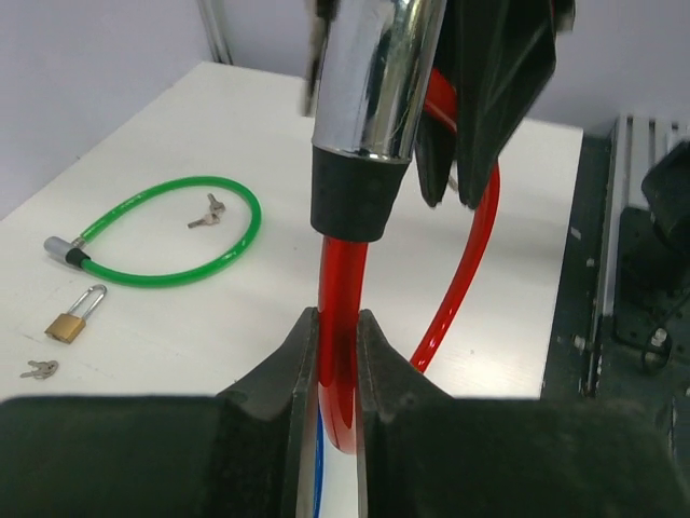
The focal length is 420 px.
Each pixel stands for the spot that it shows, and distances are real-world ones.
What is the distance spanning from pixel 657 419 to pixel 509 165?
0.35 metres

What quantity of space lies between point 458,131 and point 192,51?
0.80 m

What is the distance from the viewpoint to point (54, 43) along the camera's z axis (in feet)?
1.84

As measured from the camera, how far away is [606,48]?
1.912ft

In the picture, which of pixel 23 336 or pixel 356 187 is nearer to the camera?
pixel 356 187

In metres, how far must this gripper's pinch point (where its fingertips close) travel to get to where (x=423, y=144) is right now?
0.08

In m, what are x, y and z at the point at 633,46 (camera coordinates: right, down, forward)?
(0.393, -0.299, 0.569)

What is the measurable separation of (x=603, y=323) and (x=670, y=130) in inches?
15.24

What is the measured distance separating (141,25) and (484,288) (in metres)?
0.67

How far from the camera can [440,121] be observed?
168 mm

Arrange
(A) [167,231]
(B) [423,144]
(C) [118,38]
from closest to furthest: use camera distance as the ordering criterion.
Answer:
(B) [423,144] → (A) [167,231] → (C) [118,38]

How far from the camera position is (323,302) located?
118mm

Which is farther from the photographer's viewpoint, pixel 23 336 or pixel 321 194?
pixel 23 336

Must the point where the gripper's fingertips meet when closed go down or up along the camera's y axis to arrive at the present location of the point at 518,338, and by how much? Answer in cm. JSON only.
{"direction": "down", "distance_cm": 5.5}

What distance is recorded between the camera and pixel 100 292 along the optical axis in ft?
1.57

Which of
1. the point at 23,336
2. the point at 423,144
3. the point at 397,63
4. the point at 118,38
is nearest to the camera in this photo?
the point at 397,63

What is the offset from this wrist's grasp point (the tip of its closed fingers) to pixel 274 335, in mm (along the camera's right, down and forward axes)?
(-72, 54, 285)

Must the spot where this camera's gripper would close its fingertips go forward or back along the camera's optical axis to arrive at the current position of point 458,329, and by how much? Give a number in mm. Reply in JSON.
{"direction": "forward", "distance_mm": 278}

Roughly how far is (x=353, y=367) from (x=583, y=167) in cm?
59.3

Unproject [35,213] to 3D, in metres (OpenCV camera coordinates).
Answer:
(-0.430, -0.071, 0.570)

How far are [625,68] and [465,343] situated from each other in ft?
1.60

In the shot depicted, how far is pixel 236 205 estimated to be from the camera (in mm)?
559

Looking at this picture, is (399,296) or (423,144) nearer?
(423,144)

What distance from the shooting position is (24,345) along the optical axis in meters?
0.44

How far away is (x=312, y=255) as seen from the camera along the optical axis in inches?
19.64

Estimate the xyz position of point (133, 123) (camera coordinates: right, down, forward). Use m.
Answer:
(-0.360, -0.237, 0.696)

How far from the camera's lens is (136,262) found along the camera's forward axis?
1.659ft
